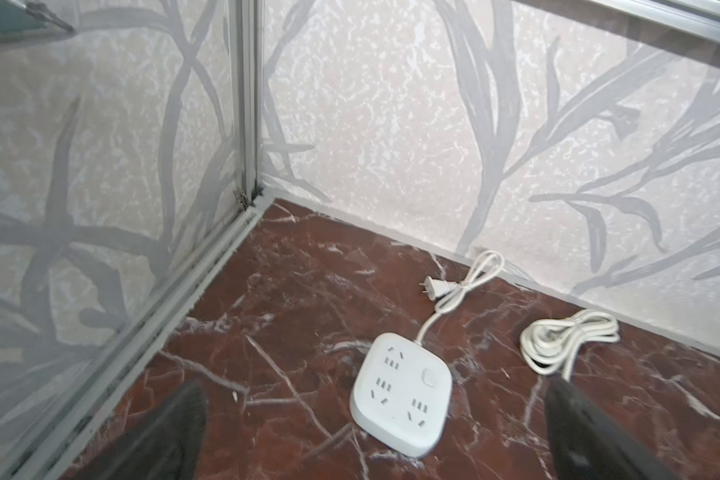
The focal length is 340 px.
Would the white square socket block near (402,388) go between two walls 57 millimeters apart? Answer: No.
